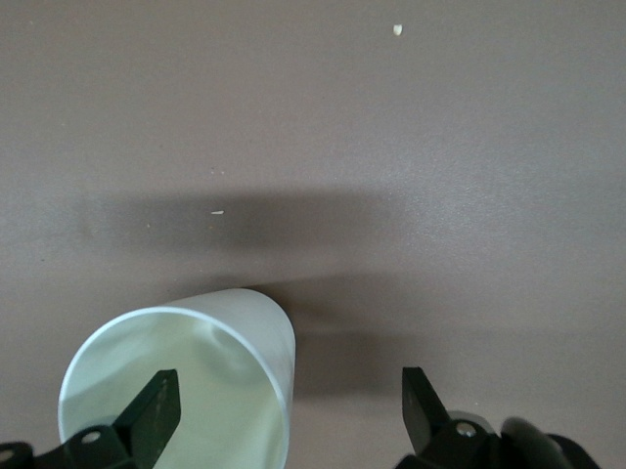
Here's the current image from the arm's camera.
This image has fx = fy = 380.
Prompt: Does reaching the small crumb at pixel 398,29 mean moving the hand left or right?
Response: right

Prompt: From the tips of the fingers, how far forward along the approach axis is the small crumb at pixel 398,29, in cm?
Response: 3.7 cm

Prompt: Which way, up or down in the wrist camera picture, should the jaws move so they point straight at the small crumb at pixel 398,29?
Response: up

